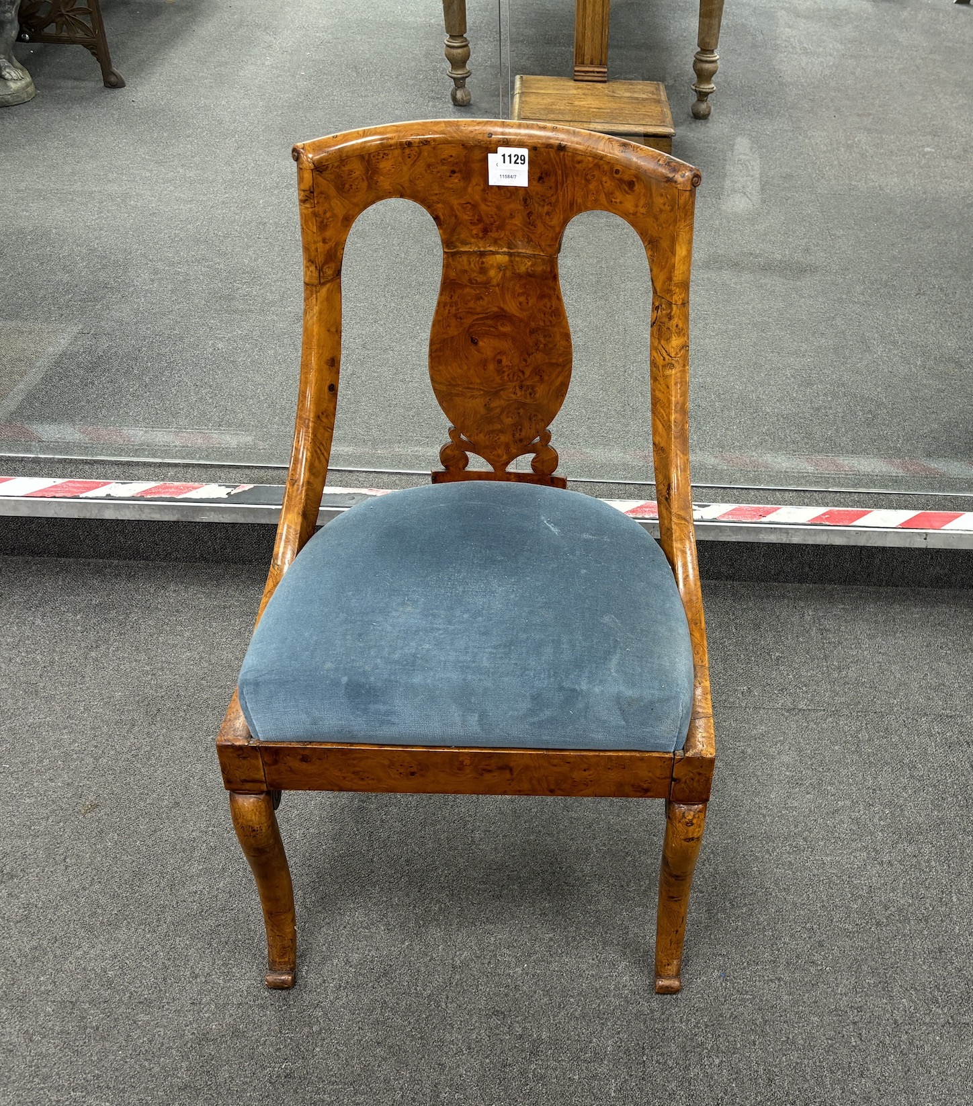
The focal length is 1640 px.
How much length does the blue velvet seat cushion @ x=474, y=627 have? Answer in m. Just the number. 0.41
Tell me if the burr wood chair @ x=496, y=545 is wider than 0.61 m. Nope
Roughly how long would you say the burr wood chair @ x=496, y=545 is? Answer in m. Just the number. 0.87
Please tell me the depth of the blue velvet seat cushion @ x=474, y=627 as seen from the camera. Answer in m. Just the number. 1.55
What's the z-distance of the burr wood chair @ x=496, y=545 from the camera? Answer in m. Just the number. 1.64
